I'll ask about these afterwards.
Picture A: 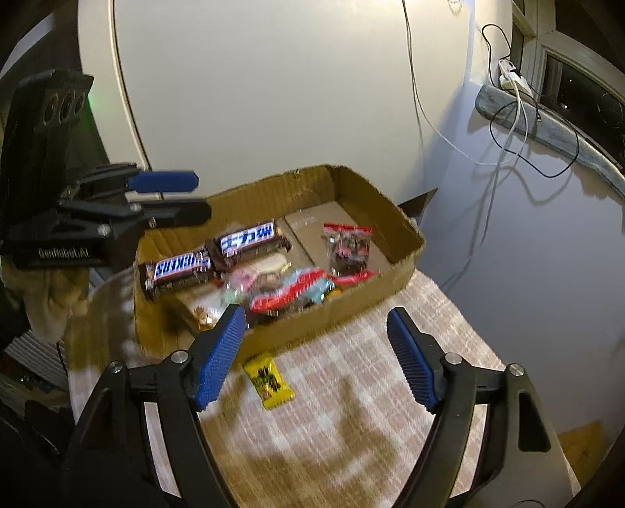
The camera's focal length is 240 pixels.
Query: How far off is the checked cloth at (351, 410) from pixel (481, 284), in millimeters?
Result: 602
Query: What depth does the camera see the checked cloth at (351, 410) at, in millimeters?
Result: 158
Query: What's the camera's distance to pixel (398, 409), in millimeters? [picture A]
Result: 154
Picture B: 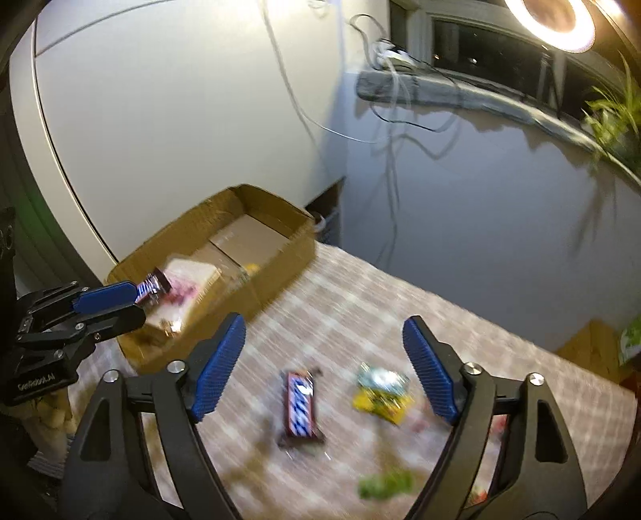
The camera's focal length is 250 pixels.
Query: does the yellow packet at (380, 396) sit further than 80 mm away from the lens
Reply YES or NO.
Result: YES
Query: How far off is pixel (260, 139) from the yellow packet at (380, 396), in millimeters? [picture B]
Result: 449
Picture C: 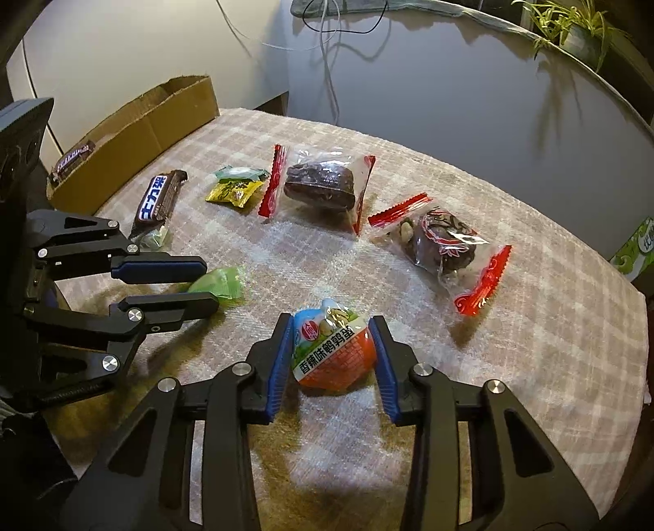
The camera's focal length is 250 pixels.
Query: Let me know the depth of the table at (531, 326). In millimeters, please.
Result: 119
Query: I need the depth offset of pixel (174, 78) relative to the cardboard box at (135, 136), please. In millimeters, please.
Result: 86
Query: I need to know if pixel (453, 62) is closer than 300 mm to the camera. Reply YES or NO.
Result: NO
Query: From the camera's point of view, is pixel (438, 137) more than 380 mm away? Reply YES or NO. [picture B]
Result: YES
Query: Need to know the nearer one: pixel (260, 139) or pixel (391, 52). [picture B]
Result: pixel (260, 139)
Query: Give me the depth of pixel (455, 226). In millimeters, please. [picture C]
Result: 128
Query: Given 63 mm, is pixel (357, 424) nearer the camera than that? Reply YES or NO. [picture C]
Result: NO
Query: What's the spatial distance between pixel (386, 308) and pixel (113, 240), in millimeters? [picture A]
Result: 225
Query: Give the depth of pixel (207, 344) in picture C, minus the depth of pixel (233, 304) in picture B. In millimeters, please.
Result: -100
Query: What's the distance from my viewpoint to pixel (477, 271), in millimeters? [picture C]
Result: 125
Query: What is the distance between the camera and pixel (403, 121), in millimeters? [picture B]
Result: 512
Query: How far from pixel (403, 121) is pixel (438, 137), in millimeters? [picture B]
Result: 94
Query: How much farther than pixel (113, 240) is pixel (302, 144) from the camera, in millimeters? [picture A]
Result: 237
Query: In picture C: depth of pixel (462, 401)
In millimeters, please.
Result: 64
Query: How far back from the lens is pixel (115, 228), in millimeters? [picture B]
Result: 259
